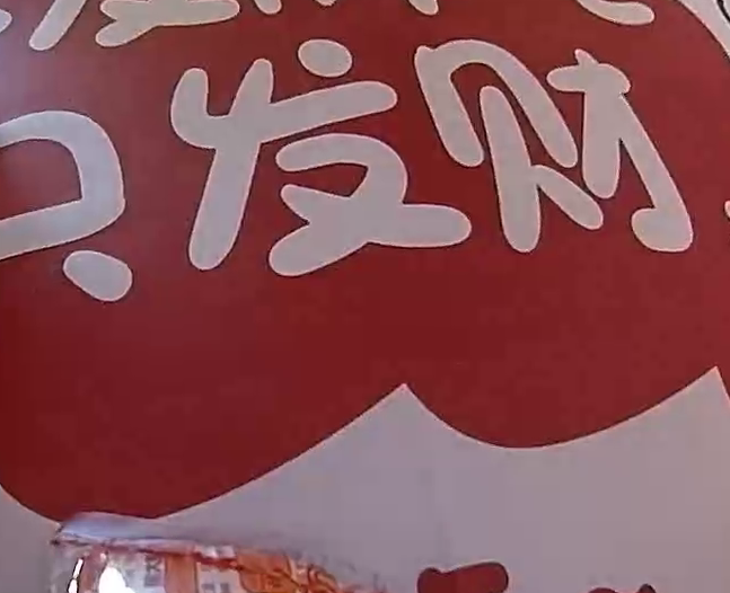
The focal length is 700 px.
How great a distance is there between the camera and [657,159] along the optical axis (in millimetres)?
188

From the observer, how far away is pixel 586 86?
0.650 feet

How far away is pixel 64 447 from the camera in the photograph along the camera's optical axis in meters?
0.13

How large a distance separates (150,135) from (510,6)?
0.13m

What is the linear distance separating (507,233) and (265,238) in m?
0.06

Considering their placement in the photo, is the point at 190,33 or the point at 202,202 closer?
the point at 202,202

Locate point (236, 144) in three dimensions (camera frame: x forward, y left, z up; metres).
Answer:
(0.172, 0.030, 0.039)

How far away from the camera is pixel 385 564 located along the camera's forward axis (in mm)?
126

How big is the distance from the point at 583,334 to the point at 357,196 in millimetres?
61

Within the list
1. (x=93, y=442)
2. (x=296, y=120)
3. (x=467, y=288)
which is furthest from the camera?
(x=296, y=120)

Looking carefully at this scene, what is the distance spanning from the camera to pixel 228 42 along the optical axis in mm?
192

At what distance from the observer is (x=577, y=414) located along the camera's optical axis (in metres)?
0.15

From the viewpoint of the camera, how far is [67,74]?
0.603ft

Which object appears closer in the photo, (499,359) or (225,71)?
(499,359)

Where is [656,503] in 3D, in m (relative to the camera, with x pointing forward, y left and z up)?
(0.139, -0.066, -0.039)

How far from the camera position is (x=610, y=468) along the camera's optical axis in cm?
14.1

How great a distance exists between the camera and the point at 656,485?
141 millimetres

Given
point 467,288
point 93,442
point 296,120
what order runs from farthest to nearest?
point 296,120
point 467,288
point 93,442

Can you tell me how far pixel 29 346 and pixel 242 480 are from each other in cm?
5.7

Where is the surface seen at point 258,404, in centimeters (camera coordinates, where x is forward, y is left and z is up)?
(13.9, 2.2, -2.2)

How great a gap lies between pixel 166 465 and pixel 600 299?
10.7 centimetres

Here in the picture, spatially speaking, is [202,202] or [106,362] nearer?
[106,362]

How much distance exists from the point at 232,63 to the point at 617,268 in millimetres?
114
